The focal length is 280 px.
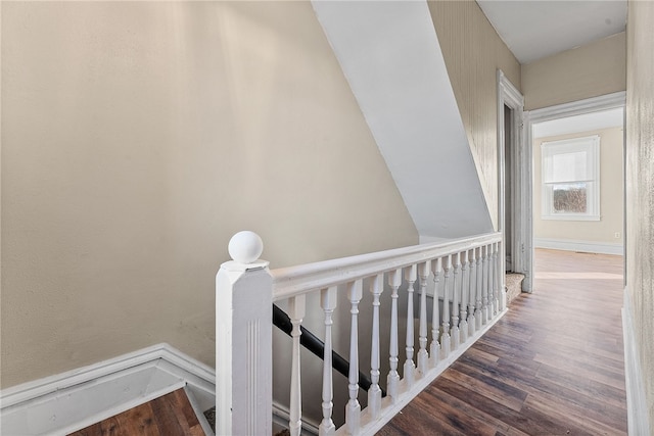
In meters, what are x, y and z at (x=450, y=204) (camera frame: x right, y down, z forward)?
(1.07, -0.12, 2.44)

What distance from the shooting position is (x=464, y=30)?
1.97m

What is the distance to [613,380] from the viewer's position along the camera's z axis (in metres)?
1.53

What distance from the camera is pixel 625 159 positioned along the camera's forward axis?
2256 mm

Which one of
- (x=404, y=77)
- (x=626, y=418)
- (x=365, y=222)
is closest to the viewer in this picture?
(x=626, y=418)

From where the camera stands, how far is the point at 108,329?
1.10m

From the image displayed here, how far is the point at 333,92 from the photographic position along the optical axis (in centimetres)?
198

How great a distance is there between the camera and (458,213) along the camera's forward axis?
97.5 inches

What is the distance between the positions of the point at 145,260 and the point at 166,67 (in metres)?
0.84

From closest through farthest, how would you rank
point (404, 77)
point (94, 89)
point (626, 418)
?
point (94, 89) < point (626, 418) < point (404, 77)

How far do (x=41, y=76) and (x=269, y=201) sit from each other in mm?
993

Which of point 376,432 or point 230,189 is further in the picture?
point 230,189

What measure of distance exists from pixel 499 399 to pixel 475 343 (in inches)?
22.9

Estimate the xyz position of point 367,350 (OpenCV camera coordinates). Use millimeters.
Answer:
(339, 1117, 2371)

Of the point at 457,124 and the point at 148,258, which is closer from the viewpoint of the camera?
the point at 148,258

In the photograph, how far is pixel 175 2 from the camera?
1.24m

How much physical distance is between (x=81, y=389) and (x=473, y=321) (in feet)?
7.13

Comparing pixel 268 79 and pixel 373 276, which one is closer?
pixel 373 276

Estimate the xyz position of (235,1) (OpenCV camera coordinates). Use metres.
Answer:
(-0.46, -1.10, 1.43)

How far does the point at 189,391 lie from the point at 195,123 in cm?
122

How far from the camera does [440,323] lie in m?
2.72

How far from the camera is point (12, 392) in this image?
92 centimetres

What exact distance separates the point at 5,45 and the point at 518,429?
2404 mm
